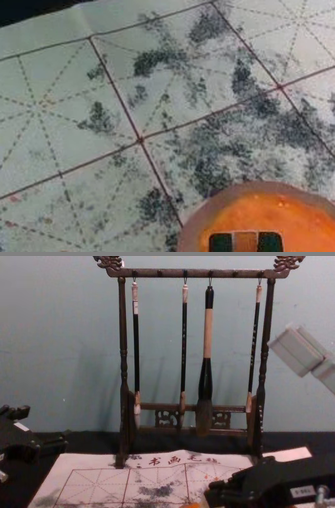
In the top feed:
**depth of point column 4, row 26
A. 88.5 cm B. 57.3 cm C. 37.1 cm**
C

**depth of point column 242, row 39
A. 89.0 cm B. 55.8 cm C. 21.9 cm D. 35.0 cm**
D

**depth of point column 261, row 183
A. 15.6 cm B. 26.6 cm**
B

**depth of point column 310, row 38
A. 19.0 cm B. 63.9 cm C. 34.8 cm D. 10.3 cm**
C

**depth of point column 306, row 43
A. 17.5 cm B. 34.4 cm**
B

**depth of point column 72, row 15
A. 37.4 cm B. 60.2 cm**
A

